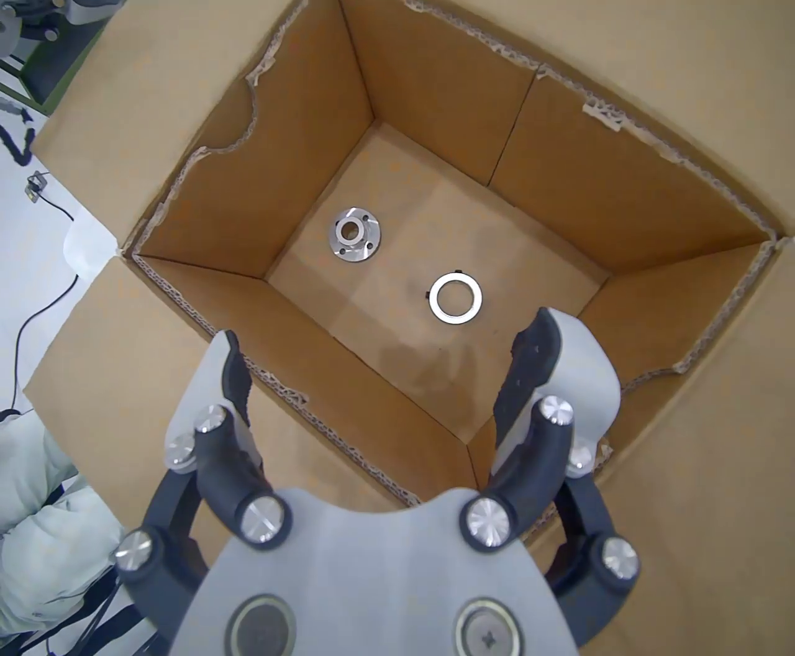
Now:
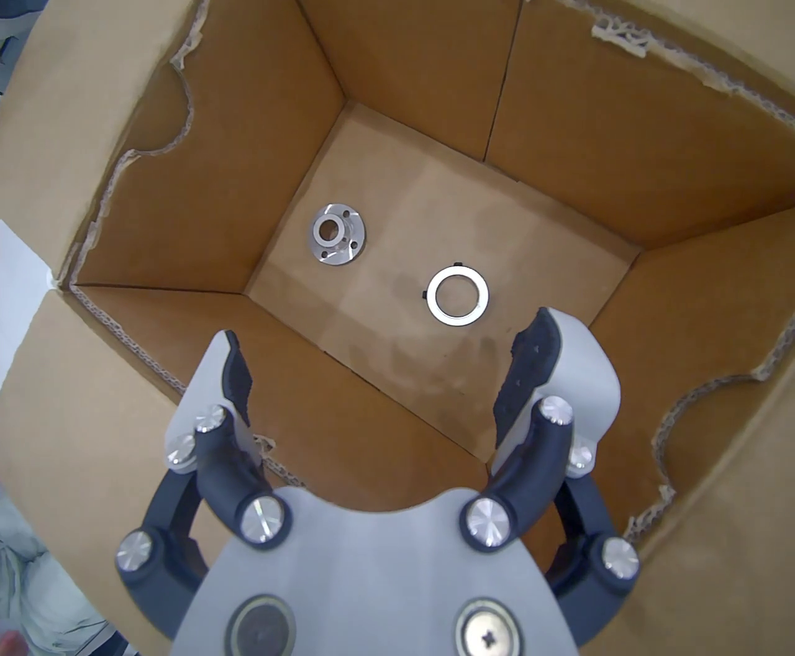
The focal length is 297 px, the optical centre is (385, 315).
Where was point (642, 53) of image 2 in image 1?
[617, 128]
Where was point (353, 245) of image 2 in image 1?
[368, 245]
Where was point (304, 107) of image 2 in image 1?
[340, 122]
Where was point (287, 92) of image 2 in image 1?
[329, 110]
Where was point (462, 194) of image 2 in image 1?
[467, 212]
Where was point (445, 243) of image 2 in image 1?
[448, 253]
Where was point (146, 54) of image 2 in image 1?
[225, 67]
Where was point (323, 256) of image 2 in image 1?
[341, 252]
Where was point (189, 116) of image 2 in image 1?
[252, 123]
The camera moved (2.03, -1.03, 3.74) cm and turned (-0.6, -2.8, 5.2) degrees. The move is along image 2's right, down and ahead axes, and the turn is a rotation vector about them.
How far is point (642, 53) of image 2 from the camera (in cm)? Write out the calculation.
In image 1: (617, 128)
Lens distortion: too large to triangulate
Depth ≈ 9.8 cm
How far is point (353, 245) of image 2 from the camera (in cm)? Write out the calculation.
In image 1: (368, 245)
Lens distortion: small
Corrected for the turn = (368, 245) rotated by (0.6, 2.8, -5.2) degrees = (376, 243)
Shift in x = 376 - 353 = 23 px
Pixels from centre = 376 - 385 = -9 px
Depth = (focal length * move right - pixels from centre * move ahead) / shift = (297 * 2.03 - (-9) * 3.74) / 23 = (602.91 - (-33.66)) / 23 = 636.57 / 23 = 27.7 cm
